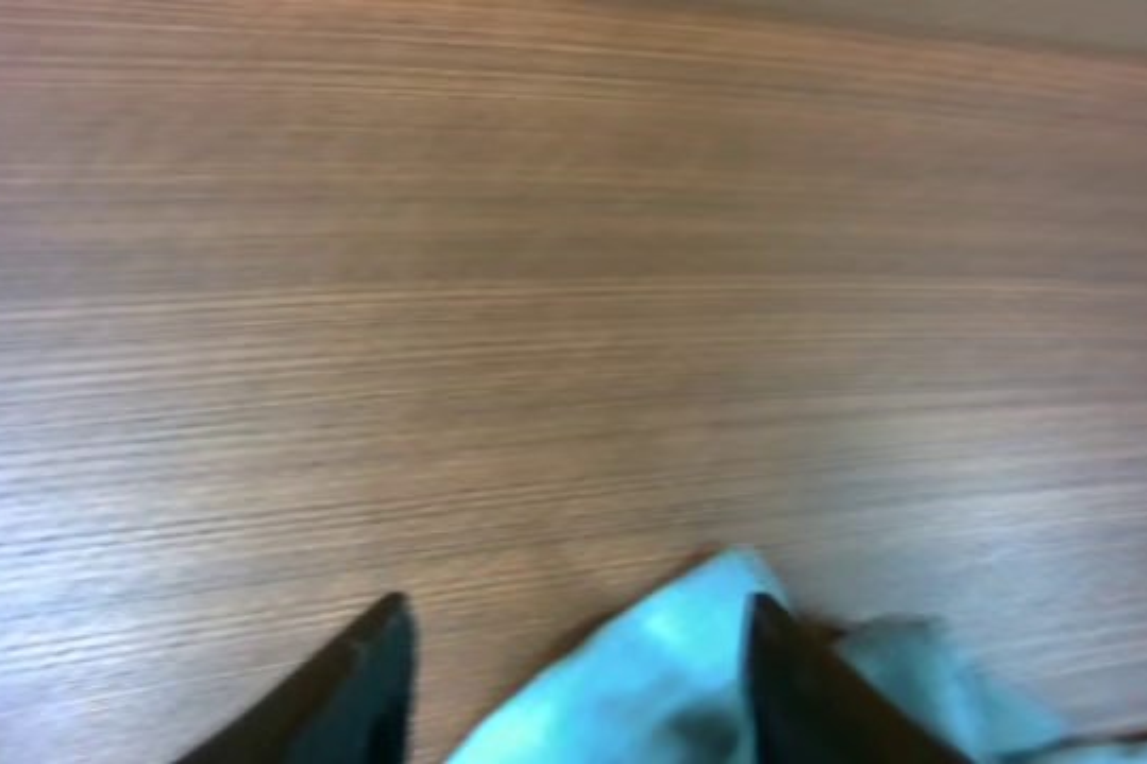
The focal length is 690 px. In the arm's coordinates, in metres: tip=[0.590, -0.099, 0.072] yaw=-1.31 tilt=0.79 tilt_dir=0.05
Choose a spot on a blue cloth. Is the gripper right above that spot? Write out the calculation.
Blue cloth: pixel (634, 701)
Where the gripper would land: (513, 618)
Error right in the image ≈ 0.030 m
Error up in the image ≈ -0.019 m
Image right, in the arm's axes = (cos(yaw), sin(yaw)) = (cos(-1.31), sin(-1.31)) = (0.258, -0.966)
Image up, in the arm's axes = (-sin(yaw), cos(yaw)) = (0.966, 0.258)
Move = error right * image right + error up * image up = 0.030 * (0.258, -0.966) + (-0.019) * (0.966, 0.258) = (-0.011, -0.034) m
Target = tip + move = (0.590, -0.099) + (-0.011, -0.034) = (0.579, -0.133) m
Length of the move = sqrt((-0.011)^2 + (-0.034)^2) = 0.036 m
Lined up (within 0.02 m)? 0.036 >= 0.02, so no
